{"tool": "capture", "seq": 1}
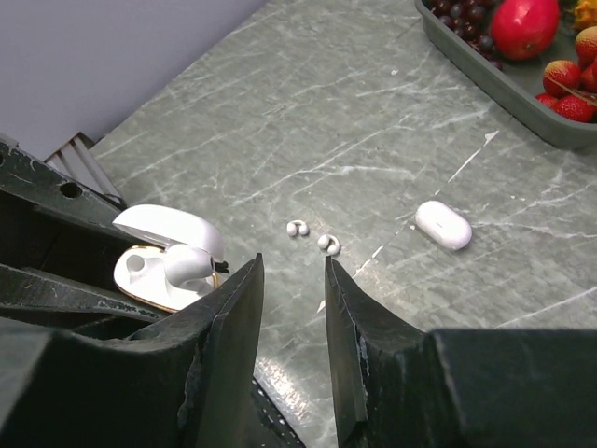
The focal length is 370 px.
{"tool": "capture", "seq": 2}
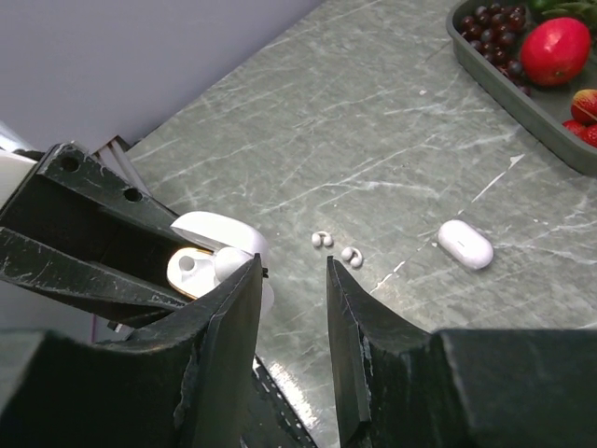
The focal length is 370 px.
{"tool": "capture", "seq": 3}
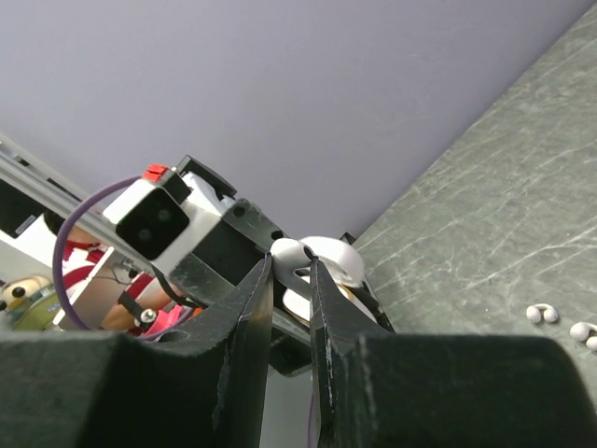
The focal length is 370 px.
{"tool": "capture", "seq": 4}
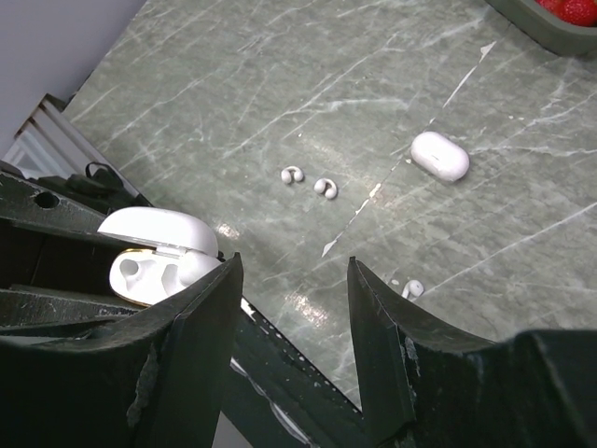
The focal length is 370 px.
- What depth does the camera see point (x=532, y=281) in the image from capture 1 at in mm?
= 386
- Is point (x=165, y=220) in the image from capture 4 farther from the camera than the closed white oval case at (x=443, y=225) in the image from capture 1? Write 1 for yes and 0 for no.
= 0
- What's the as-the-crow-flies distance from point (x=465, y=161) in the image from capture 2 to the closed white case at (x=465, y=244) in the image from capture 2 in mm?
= 135
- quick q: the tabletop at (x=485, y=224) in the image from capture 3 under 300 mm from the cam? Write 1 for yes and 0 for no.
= 0
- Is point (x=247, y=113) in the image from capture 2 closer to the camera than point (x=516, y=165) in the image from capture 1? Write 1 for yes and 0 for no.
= 0
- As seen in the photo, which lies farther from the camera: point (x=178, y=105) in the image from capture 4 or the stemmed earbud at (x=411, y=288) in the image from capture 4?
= point (x=178, y=105) in the image from capture 4
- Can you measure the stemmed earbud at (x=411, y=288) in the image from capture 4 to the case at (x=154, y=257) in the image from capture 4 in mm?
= 305
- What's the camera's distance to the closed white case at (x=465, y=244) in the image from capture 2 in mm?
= 420
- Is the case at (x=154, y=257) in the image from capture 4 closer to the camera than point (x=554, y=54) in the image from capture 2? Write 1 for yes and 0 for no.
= 1
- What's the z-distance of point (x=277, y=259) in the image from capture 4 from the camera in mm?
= 458
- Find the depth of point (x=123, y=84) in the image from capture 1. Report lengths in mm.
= 662
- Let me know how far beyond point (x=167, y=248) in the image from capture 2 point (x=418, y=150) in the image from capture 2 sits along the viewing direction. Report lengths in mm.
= 300
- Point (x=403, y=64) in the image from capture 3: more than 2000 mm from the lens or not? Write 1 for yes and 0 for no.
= 0
